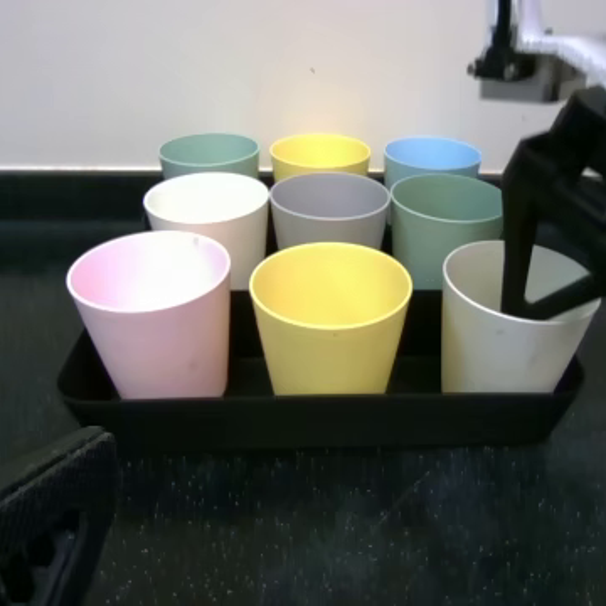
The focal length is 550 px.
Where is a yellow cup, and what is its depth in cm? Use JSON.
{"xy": [332, 287], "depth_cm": 28.9}
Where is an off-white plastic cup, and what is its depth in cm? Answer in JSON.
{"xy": [507, 354], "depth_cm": 25.3}
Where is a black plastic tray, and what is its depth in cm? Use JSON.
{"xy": [249, 419], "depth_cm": 26.6}
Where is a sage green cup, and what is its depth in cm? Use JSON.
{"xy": [448, 204], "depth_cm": 37.7}
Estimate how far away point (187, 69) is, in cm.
43.3
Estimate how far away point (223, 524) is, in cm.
24.9
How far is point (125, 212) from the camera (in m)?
0.47
